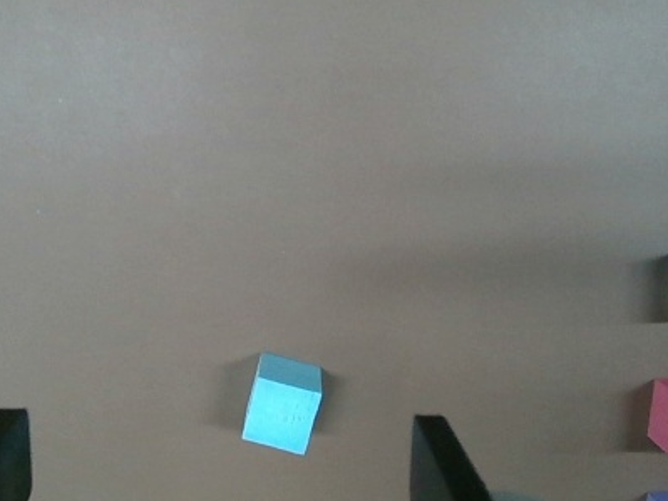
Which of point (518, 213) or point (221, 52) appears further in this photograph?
point (518, 213)

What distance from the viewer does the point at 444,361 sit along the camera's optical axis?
0.649m

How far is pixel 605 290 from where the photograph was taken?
64.6cm

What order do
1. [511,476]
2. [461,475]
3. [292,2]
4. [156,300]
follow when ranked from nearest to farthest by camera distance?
[461,475], [292,2], [156,300], [511,476]

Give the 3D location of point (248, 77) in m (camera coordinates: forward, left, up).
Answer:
(0.579, 0.078, 0.157)

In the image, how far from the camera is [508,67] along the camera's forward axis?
595mm

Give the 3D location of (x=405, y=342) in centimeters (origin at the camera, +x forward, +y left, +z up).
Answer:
(64.2, -6.7, -8.7)

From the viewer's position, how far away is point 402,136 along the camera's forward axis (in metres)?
0.600

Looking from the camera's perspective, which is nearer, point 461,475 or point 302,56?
point 461,475

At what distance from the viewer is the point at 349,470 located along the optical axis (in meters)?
0.667

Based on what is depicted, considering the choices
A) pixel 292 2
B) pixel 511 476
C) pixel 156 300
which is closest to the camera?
pixel 292 2

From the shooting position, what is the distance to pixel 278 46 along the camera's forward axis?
575mm

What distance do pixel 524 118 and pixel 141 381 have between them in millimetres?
441

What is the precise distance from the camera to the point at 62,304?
24.06 inches

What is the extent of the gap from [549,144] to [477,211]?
8.9 centimetres

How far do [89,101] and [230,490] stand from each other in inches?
16.04

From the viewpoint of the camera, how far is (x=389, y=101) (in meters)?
0.593

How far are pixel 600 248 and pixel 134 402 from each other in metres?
0.471

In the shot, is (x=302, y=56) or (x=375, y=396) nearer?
(x=302, y=56)

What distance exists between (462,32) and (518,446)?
0.402 m

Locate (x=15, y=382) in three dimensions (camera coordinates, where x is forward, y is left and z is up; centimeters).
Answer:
(62.5, 31.7, -13.2)

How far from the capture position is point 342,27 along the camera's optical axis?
57.6 cm

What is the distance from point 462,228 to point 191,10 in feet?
1.051
